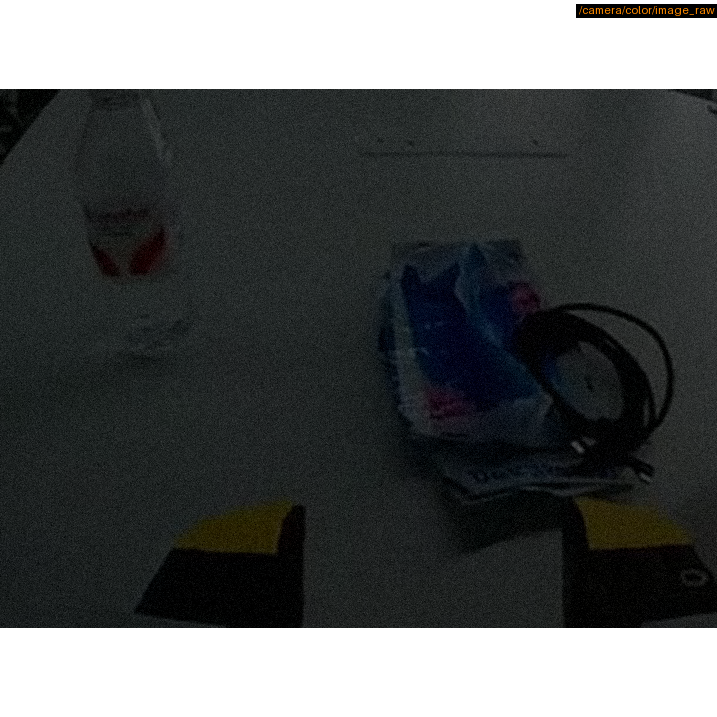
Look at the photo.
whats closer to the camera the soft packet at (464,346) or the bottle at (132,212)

The bottle, it seems.

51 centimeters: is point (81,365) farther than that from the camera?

no

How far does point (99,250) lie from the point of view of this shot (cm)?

Looks like 22.8 centimeters.

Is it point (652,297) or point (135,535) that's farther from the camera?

Farther: point (652,297)

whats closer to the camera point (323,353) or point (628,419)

That's point (628,419).

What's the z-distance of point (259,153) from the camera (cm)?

Point (259,153) sits about 49.8 centimeters away.

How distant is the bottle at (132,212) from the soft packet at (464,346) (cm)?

Straight line: 19.1 centimeters.

